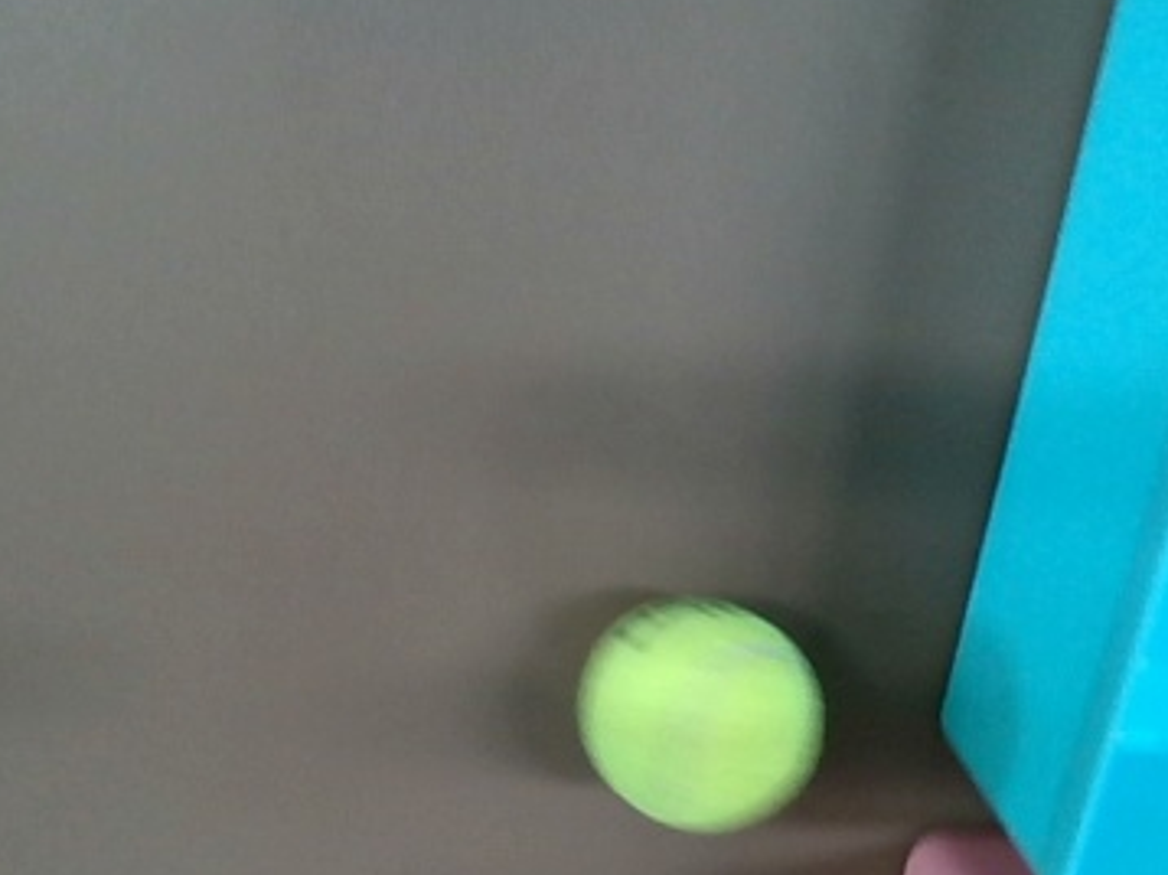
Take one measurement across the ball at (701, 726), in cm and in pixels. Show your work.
Actual size ≈ 7.0 cm
Opposite edges: (701, 599), (701, 834)
Size in pixels = 834 − 599 = 235 px
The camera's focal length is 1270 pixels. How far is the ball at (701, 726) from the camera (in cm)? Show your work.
Distance = focal length × actual size / size in pixels = 1270 × 7.0 / 235 = 37.8 cm
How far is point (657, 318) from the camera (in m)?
0.363
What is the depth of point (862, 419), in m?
0.380
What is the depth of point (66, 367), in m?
0.351
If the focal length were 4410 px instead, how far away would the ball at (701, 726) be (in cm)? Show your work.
Distance = focal length × actual size / size in pixels = 4410 × 7.0 / 235 = 131.4 cm
